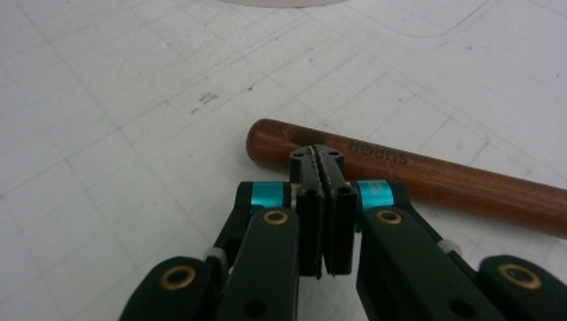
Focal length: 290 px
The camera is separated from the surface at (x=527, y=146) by 13.2 centimeters.
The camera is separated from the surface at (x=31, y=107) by 13.3 centimeters.
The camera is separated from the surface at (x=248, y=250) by 5.9 centimeters.
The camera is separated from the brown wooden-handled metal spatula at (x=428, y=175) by 10.8 centimeters.
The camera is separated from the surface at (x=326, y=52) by 15.9 centimeters.
